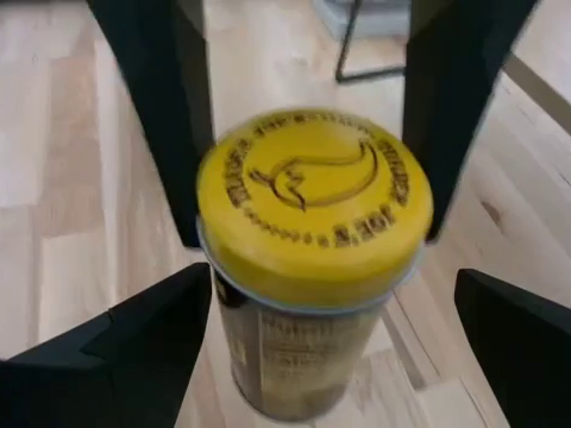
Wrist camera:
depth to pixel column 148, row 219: 0.309 m.
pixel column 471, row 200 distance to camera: 0.339 m.
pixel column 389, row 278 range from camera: 0.072 m.
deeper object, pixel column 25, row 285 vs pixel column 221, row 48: Pixel column 221, row 48.
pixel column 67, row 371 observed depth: 0.051 m.
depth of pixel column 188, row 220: 0.088 m.
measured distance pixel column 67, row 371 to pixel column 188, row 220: 0.042 m.
